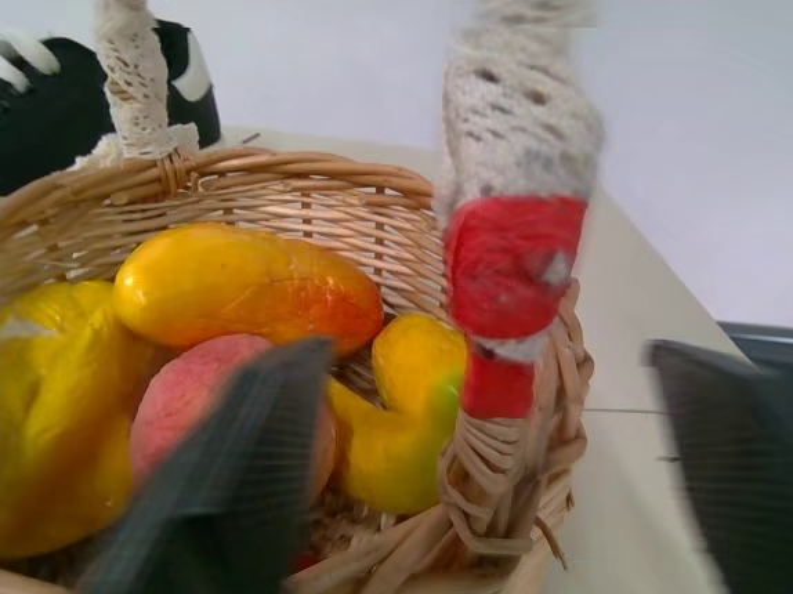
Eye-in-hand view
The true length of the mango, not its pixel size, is 9.7 cm.
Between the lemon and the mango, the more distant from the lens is the mango.
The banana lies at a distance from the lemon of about 10.6 cm.
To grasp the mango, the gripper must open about 3.9 cm.
